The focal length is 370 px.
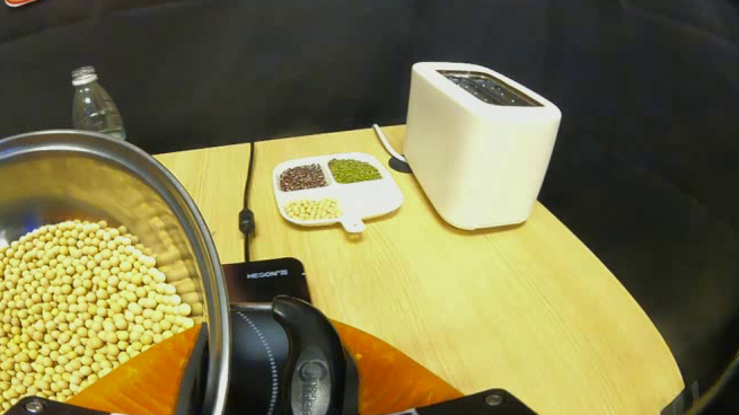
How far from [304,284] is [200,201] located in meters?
0.25

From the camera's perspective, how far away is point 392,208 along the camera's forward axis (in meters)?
0.45

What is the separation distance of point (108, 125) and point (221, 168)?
0.21 meters

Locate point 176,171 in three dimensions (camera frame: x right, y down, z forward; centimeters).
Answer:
(-30.5, -6.1, 51.3)

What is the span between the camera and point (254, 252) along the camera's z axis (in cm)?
38.4

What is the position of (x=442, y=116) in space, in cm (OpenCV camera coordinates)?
(8.7, -11.1, 39.2)

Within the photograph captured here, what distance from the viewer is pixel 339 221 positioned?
0.42 metres

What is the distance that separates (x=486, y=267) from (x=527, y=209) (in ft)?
0.33

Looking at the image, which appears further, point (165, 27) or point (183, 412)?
point (165, 27)

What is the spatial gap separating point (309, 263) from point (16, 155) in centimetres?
29.8

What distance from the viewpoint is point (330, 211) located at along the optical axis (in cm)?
43.4

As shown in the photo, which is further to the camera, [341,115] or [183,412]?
[341,115]

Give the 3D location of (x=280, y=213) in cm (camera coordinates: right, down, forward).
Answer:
(-11.1, 0.9, 44.3)

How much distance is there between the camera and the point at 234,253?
1.238ft

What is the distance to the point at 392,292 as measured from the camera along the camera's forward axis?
13.72 inches

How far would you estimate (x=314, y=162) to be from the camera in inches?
20.86

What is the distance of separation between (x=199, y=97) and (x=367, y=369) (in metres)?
0.63

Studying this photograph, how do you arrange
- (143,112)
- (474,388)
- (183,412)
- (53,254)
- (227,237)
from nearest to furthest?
1. (183,412)
2. (53,254)
3. (474,388)
4. (227,237)
5. (143,112)

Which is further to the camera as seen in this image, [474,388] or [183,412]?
[474,388]

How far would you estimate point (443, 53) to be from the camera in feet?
2.15

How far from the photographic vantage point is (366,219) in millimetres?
443

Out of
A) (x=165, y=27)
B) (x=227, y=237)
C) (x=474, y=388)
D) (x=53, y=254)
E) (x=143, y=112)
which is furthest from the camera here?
(x=143, y=112)

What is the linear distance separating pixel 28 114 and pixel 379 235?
73.5 centimetres
